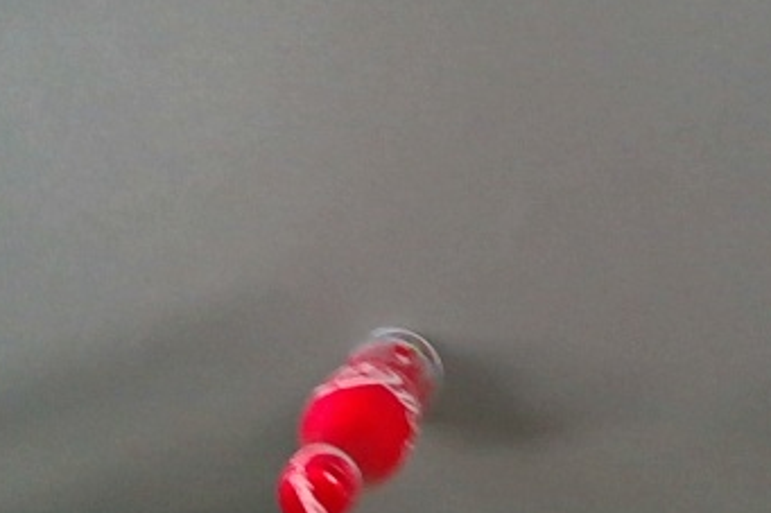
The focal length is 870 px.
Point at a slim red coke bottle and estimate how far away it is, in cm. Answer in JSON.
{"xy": [358, 425], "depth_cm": 37.0}
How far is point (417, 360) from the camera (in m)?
0.476
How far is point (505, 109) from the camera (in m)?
0.477
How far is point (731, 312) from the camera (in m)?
0.486
